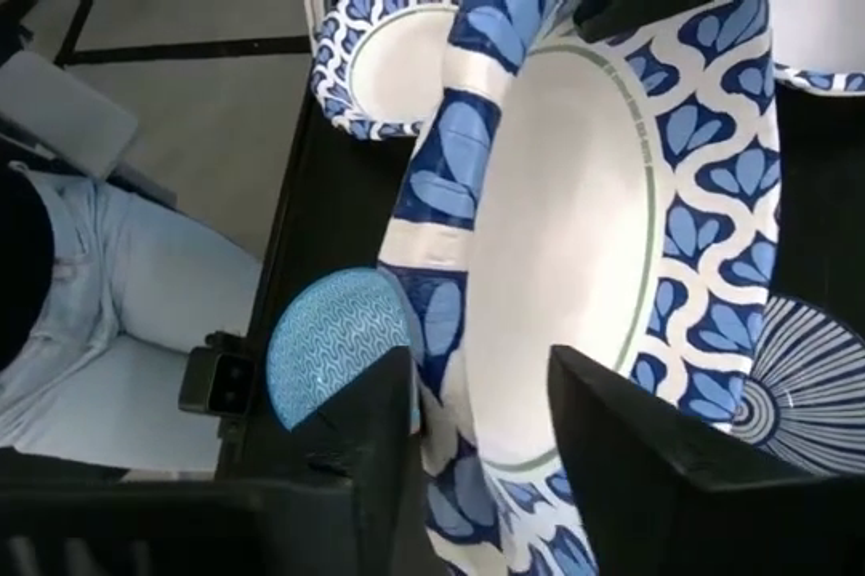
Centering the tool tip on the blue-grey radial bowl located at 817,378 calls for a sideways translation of 20.1cm right.
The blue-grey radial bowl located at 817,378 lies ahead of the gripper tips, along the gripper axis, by 15.7cm.
